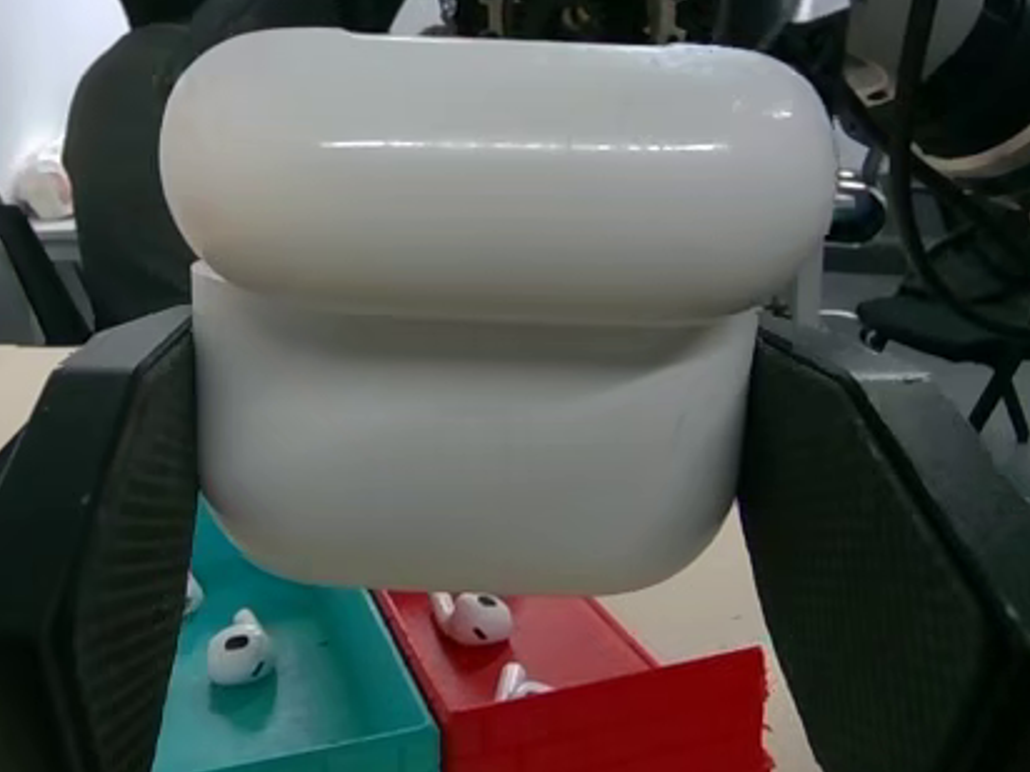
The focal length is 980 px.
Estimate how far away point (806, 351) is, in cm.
8.4
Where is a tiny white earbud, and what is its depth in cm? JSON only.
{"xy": [473, 618], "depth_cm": 29.5}
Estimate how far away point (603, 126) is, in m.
0.076
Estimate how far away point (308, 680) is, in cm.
28.5
